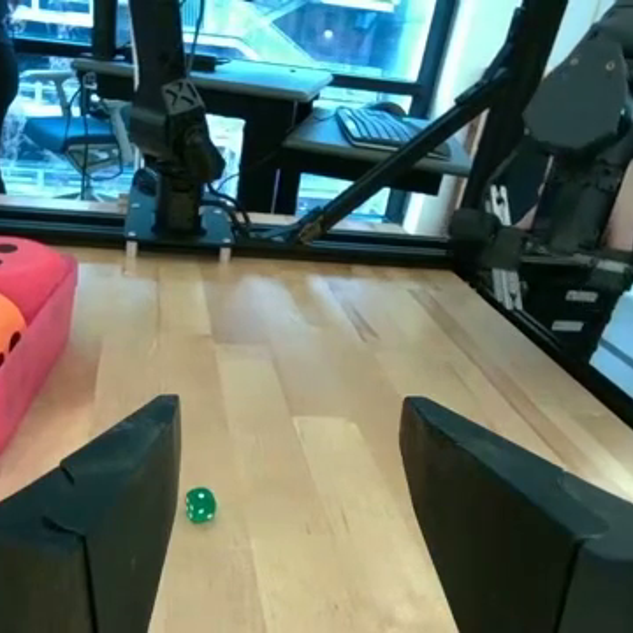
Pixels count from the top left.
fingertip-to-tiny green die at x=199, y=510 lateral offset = 3.0 centimeters left
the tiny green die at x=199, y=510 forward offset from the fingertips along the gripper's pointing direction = 16.9 centimeters
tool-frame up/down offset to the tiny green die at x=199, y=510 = 15.5 centimeters down
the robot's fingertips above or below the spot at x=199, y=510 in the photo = above
